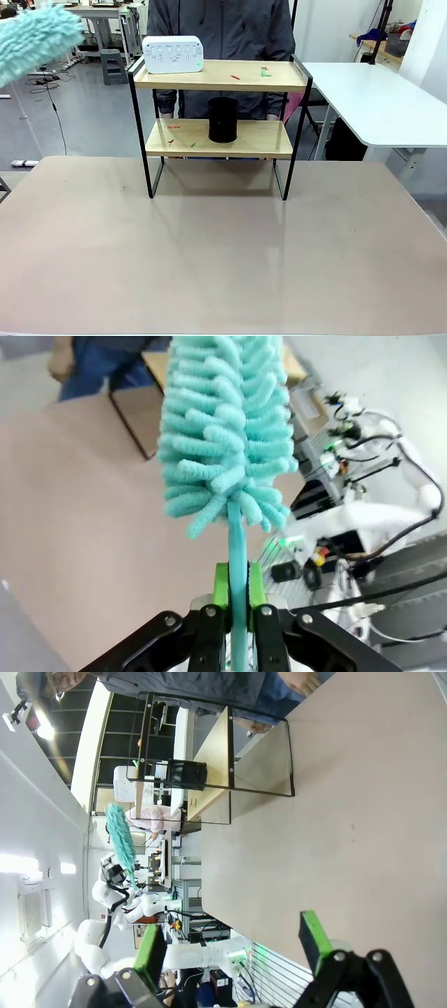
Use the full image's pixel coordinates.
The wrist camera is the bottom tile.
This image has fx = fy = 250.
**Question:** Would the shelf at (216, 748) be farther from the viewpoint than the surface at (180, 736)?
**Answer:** Nope

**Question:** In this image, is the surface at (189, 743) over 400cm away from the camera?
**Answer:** Nope

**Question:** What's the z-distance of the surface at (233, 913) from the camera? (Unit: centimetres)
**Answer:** Maybe 87.1cm.

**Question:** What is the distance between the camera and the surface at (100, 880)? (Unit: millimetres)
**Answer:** About 1144mm.

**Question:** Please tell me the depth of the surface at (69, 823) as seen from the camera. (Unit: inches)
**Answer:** About 159.9in from the camera.

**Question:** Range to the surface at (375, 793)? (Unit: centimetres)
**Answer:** 33.5cm.

